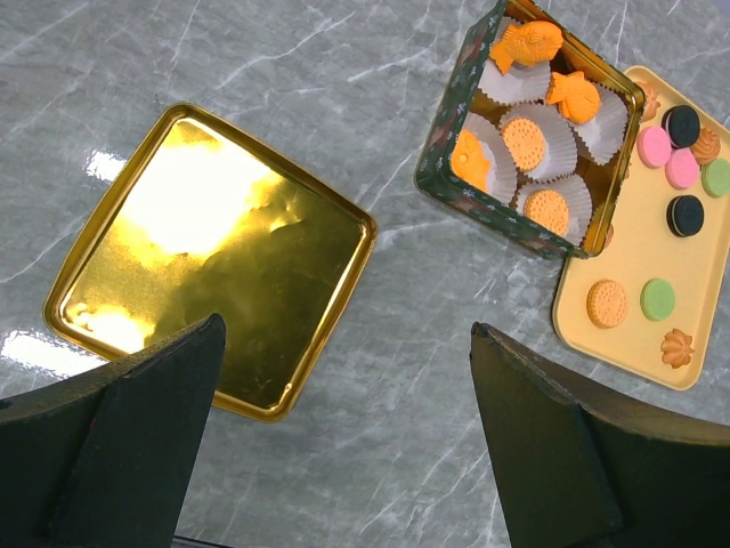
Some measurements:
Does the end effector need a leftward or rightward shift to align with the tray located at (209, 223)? left
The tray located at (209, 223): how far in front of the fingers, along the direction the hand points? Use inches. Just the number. 5.9
